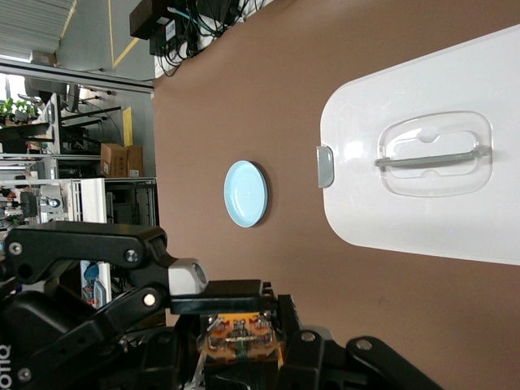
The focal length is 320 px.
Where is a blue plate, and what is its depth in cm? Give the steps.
Position in the image: (244, 184)
Endpoints: (246, 161), (246, 227)
Span in the image = 227 - 161 = 66 px
Actual span ~ 18.2 cm
Distance from the camera = focal length * actual span / span in the image = 320 * 18.2 / 66 = 88.2 cm
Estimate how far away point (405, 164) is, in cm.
39.4
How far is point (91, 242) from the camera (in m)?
0.123
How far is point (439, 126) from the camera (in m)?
0.362
